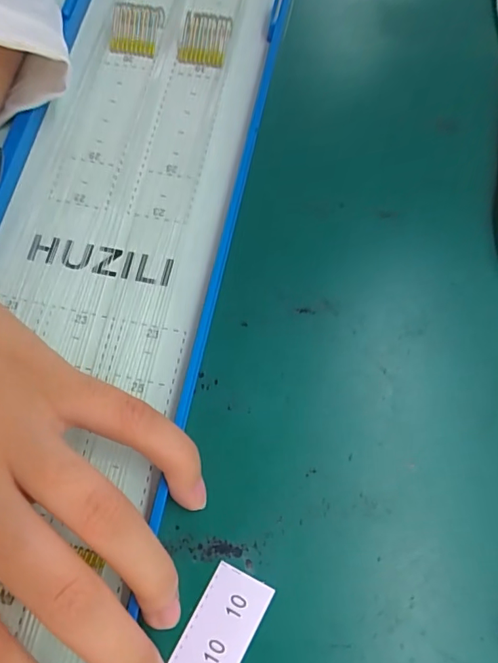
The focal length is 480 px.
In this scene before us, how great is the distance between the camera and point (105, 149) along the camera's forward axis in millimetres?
195

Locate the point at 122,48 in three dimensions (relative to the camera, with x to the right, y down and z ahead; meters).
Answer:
(-0.055, -0.113, 0.219)

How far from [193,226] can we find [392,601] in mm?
141

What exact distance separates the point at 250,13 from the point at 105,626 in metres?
0.24

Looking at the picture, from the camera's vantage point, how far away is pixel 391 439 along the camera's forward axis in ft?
0.52

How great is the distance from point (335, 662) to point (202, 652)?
0.04 metres

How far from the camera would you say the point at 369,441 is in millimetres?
156

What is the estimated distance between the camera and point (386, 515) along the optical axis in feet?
0.47

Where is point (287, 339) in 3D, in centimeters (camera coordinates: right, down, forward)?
(1.3, 0.5, 17.3)

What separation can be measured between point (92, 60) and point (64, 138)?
42 millimetres

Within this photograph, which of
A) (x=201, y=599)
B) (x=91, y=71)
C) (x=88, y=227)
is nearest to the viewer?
(x=201, y=599)

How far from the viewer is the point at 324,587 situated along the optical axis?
133 mm

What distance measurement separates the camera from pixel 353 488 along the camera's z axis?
14.8 centimetres

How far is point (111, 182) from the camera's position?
190 millimetres

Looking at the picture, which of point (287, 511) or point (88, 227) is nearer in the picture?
point (287, 511)

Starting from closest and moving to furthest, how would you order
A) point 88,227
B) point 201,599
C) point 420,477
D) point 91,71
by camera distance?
point 201,599, point 420,477, point 88,227, point 91,71

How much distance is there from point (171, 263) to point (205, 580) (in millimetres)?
108

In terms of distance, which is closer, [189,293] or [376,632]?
[376,632]

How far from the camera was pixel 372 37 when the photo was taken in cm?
24.7

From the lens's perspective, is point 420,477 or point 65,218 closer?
point 420,477

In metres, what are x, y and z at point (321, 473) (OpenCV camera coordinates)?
(0.023, 0.046, 0.150)

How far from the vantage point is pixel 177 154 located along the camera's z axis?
0.20 metres
